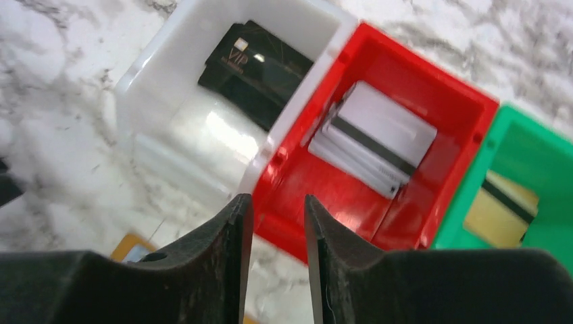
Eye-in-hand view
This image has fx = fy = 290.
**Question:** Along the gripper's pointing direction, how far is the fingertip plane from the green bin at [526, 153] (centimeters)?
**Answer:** 7.1 cm

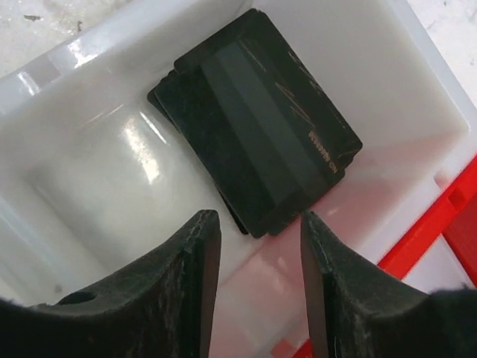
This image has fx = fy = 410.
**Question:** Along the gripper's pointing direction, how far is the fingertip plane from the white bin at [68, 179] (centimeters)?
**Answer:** 3.3 cm

